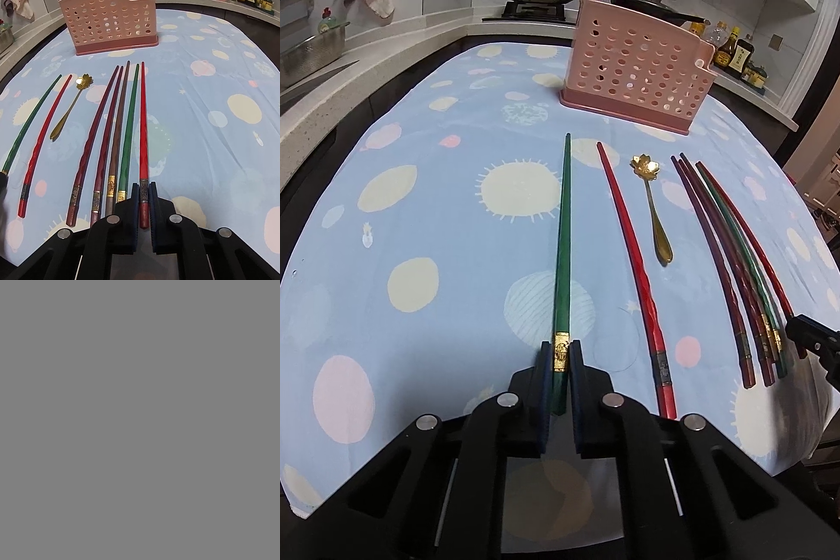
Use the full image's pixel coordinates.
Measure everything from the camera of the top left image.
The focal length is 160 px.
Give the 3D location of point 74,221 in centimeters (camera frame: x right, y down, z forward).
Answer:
(-6.1, 7.3, 12.3)

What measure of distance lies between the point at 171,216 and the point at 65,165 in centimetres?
13.0

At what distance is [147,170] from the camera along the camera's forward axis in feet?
0.47

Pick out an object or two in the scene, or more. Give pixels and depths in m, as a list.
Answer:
- red chopstick (143,130): 0.168 m

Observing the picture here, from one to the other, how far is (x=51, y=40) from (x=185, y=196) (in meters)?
0.71

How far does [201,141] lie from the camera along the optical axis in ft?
0.50

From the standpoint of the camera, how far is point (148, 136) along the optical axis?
164 mm

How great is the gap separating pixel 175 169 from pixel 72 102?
0.559 ft

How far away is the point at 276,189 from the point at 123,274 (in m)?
0.17

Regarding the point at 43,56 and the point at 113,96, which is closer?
the point at 113,96

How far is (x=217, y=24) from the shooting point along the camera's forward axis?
1.223 feet

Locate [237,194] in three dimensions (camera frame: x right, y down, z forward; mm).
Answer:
(88, 48, 119)

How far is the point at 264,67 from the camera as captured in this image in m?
0.23

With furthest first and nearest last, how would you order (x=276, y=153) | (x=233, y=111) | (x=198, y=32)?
(x=198, y=32) → (x=233, y=111) → (x=276, y=153)

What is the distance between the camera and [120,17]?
0.23 metres

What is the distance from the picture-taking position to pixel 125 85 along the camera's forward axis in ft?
0.71

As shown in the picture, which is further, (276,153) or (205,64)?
(205,64)

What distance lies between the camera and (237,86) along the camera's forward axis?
19.6 cm
